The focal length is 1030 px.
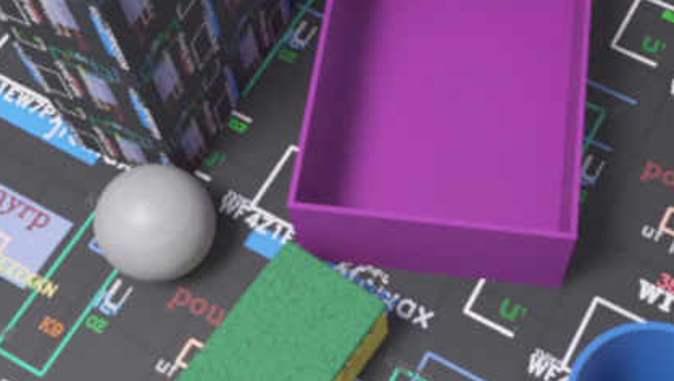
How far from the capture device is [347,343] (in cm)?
46.2

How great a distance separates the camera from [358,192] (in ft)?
1.753

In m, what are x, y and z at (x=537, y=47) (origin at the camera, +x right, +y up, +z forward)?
(0.111, 0.079, 0.565)

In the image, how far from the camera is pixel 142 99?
1.516ft

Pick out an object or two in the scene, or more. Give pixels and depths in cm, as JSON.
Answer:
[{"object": "ball", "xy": [153, 223], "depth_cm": 47.9}]

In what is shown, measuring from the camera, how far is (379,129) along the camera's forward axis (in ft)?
1.803

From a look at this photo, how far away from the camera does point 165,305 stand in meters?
0.518

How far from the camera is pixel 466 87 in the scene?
1.828 ft

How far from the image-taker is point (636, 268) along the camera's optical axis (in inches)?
20.01

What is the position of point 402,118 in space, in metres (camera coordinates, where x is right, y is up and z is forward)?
(0.035, 0.038, 0.552)

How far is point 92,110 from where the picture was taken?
50.4 centimetres
